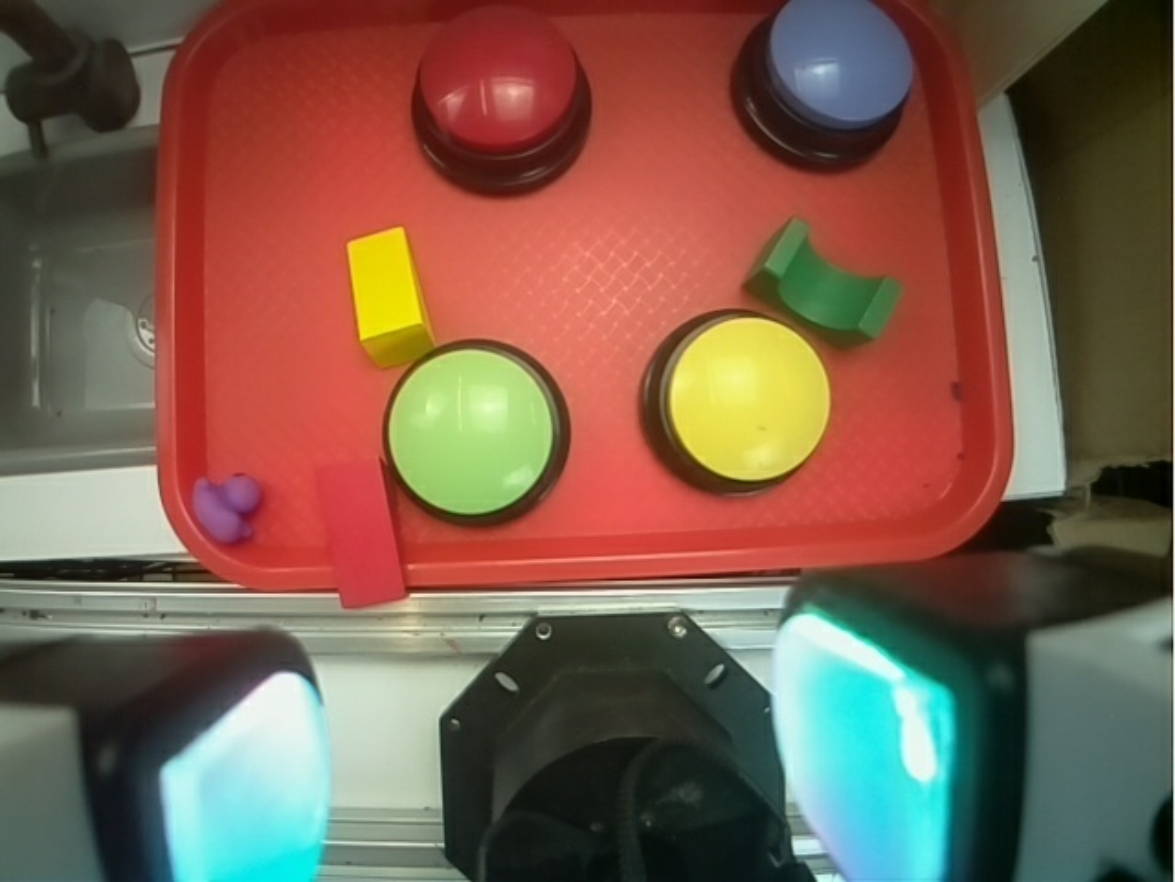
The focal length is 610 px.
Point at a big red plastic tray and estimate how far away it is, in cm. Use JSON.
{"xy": [590, 550], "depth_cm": 28.5}
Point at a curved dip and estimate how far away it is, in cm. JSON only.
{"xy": [825, 283], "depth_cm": 27.8}
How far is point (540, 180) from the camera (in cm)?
28.9
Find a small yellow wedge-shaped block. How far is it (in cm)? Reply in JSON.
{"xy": [390, 296], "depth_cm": 27.3}
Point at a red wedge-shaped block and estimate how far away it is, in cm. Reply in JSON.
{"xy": [362, 535], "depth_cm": 26.6}
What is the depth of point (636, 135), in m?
0.298
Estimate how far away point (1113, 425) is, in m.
0.277
